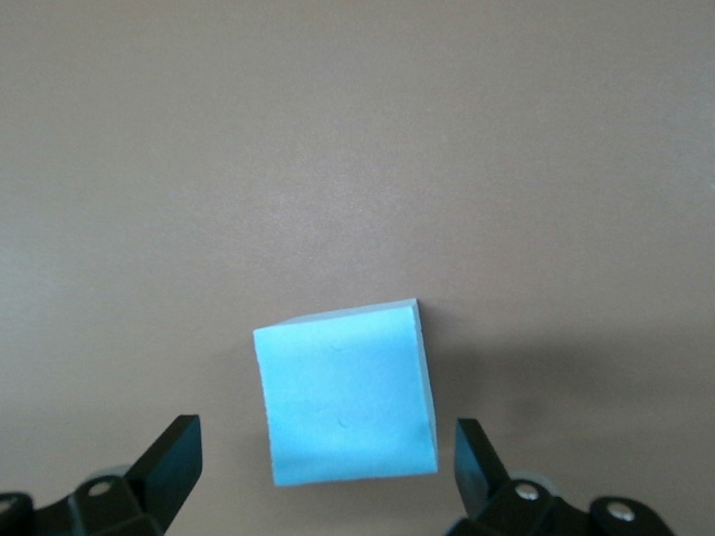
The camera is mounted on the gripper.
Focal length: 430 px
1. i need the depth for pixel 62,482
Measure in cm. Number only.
23.9
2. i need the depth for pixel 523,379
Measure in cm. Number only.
20.5
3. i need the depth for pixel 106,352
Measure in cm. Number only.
23.8
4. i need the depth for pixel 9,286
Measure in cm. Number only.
24.9
